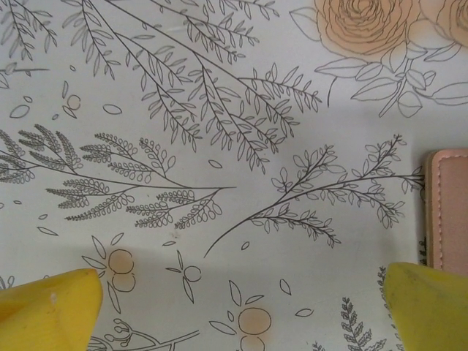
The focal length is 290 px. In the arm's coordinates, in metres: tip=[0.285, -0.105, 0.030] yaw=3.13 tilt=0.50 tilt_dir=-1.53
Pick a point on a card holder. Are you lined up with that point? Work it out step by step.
Card holder: pixel (447, 164)
Spot straight below the gripper: (242, 265)
Gap right in the image ≈ 0.078 m
Gap up in the image ≈ 0.037 m
Image right, in the arm's axes = (cos(yaw), sin(yaw)) = (cos(3.13), sin(3.13)) = (-1.000, 0.012)
Image up, in the arm's axes = (-sin(yaw), cos(yaw)) = (-0.012, -1.000)
Move = gap right × image right + gap up × image up = 0.078 × (-1.000, 0.012) + 0.037 × (-0.012, -1.000) = (-0.078, -0.036) m
New position = tip + move = (0.285, -0.105) + (-0.078, -0.036) = (0.207, -0.141) m
Length of the move = √((-0.078)² + (-0.036)²) = 0.086 m
Lined up (within 0.02 m)? 0.086 ≥ 0.02, so no
